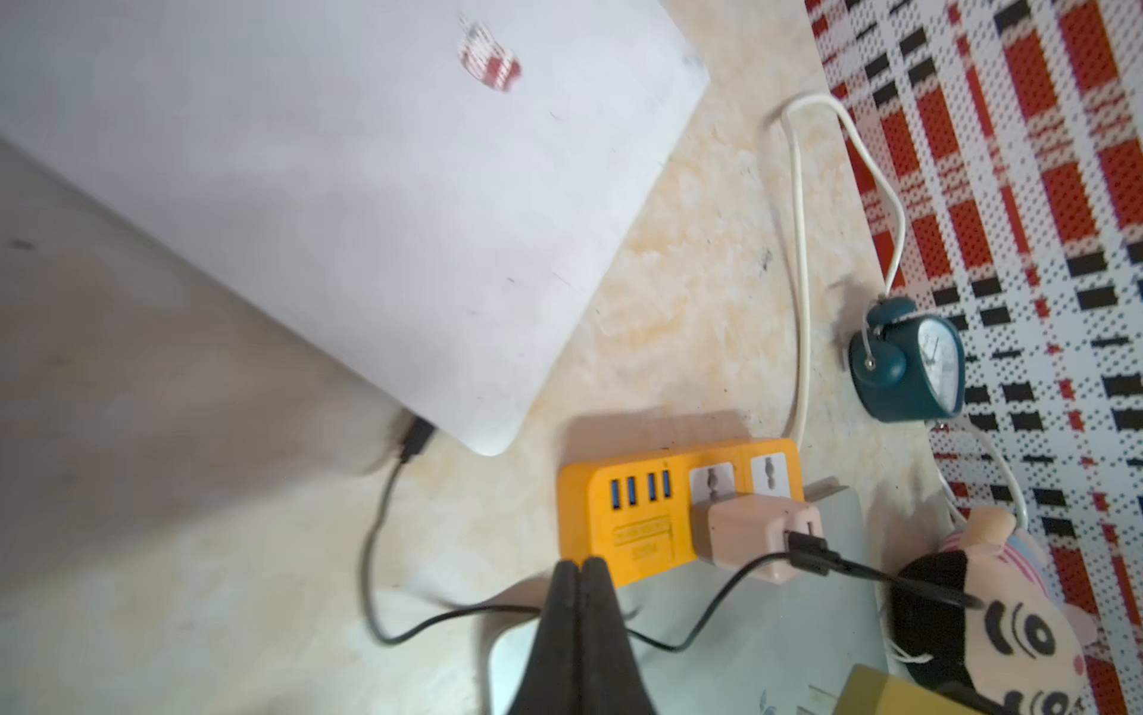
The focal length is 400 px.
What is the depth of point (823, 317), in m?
0.36
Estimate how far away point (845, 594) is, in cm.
28.8
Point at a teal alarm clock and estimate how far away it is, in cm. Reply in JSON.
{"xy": [906, 353], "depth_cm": 32.7}
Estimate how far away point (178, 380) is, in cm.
13.6
